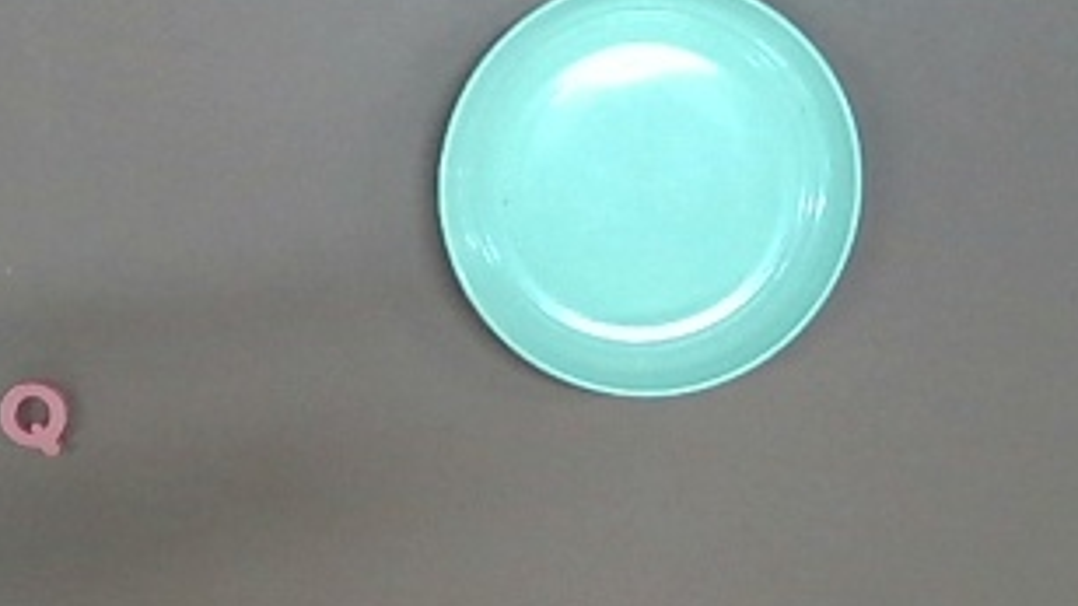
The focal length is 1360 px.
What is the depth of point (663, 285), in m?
0.66
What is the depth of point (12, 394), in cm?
66.4
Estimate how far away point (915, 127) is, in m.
0.65
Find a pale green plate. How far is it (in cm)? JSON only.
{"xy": [649, 183], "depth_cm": 65.5}
